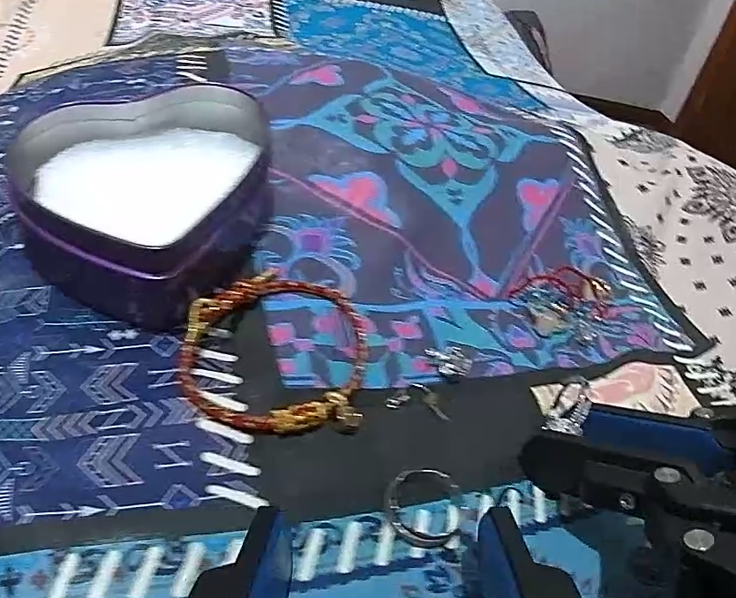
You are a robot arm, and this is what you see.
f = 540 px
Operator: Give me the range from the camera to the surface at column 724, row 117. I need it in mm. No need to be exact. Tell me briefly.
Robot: The depth is 1665mm.
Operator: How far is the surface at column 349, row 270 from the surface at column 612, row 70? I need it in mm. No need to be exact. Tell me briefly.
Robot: roughly 2050mm
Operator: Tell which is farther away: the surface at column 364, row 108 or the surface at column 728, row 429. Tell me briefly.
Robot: That's the surface at column 364, row 108.
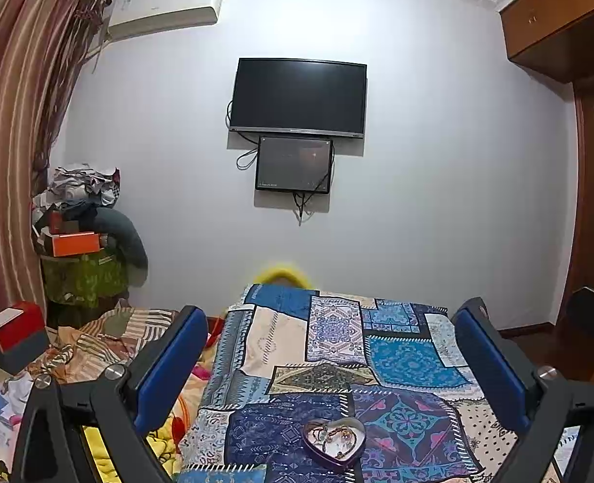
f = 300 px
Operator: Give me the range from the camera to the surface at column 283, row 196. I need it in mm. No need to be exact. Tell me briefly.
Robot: The depth is 1637mm.
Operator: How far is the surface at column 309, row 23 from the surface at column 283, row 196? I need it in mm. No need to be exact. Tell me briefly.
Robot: roughly 1083mm
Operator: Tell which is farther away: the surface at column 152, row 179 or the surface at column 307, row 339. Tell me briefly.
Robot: That's the surface at column 152, row 179.
